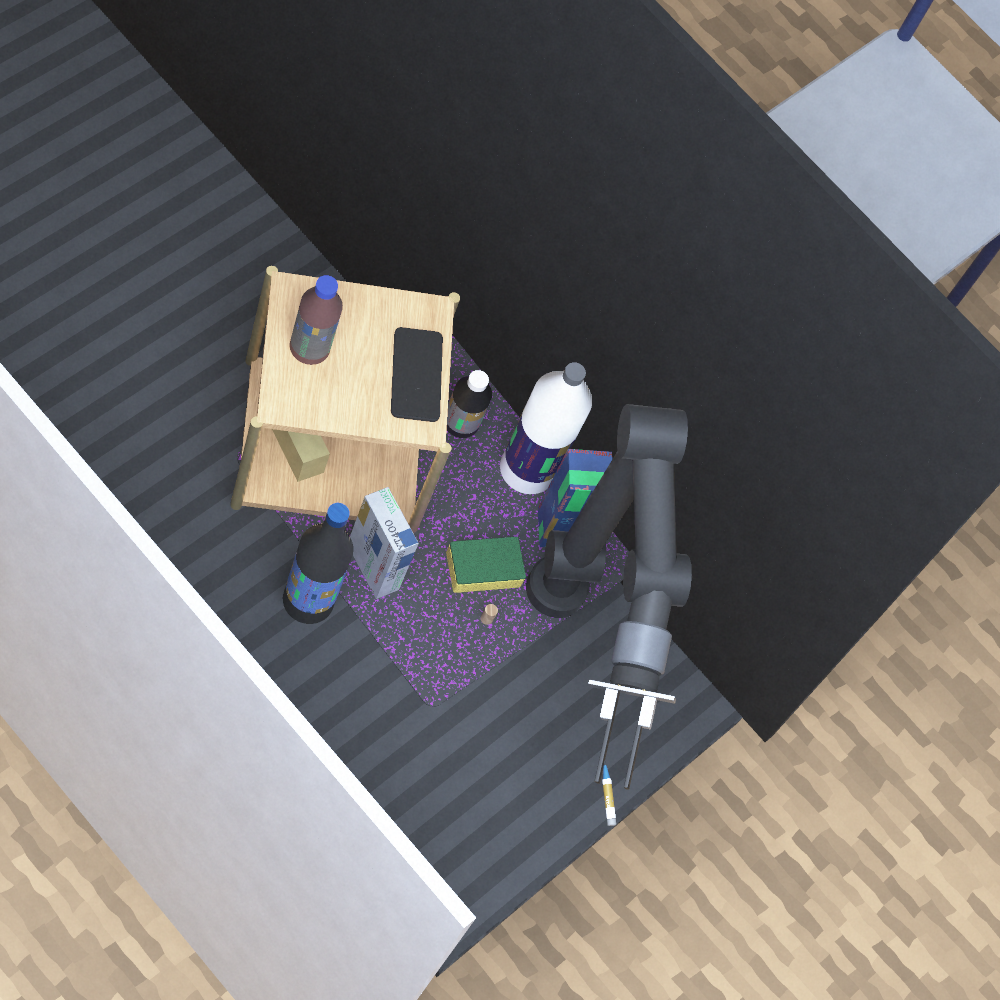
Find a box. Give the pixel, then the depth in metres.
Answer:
(382, 542), 3.350 metres

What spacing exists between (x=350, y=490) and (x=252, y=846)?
559mm

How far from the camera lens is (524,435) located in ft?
11.376

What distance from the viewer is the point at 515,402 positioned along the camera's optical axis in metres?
4.258

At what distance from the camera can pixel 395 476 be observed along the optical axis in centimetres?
354.4

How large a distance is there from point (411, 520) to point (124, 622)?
0.515 metres

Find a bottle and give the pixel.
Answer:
[319, 568]

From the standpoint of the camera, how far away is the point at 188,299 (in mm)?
3620

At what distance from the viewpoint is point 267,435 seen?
3.529 meters

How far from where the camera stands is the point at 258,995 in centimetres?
373.2

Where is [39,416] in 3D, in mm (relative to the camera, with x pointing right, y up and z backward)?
(-586, 106, -2998)

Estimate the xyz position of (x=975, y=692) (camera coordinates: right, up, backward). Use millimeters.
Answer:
(888, -359, -4397)

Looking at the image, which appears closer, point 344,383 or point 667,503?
point 667,503

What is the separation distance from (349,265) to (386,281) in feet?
0.372

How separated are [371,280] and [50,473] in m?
1.460

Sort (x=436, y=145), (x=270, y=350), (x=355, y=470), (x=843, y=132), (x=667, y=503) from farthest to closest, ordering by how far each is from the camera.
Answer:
(x=843, y=132)
(x=436, y=145)
(x=355, y=470)
(x=270, y=350)
(x=667, y=503)

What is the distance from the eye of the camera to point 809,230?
3.319 metres

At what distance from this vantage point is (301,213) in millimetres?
4482

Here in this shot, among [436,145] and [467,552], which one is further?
[436,145]
